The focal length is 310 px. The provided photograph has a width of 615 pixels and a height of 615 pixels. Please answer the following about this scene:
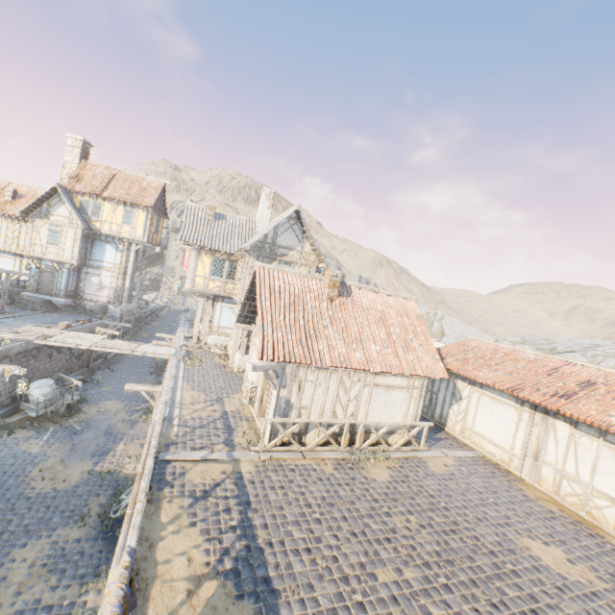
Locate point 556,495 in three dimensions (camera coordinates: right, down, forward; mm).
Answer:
(8318, 6267, 10258)

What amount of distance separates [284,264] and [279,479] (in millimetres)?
12130

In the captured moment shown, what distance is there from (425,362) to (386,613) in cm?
823

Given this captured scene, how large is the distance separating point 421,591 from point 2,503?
12733 millimetres

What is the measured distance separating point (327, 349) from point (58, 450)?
1237cm

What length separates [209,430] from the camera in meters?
10.5

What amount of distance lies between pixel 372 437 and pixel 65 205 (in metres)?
29.3

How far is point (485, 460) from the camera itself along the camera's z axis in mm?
12328

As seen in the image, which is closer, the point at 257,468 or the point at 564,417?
the point at 257,468

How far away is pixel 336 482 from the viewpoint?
8906 millimetres

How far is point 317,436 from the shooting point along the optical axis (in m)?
10.6

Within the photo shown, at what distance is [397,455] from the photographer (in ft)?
36.9

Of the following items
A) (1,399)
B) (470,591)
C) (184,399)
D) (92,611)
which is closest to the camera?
(470,591)

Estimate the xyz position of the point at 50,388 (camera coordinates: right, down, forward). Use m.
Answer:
(-12.36, 3.90, 14.78)

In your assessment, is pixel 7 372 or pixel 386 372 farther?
pixel 7 372

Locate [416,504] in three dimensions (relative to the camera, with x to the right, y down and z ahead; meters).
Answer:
(3.06, 5.52, 8.63)

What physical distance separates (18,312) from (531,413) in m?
30.9

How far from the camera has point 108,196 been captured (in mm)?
25578

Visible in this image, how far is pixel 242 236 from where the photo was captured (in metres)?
22.4

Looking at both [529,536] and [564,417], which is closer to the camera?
[529,536]

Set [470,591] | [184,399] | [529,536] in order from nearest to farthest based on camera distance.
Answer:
[470,591] < [529,536] < [184,399]

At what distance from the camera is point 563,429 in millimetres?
10414

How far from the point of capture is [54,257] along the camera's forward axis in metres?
25.1
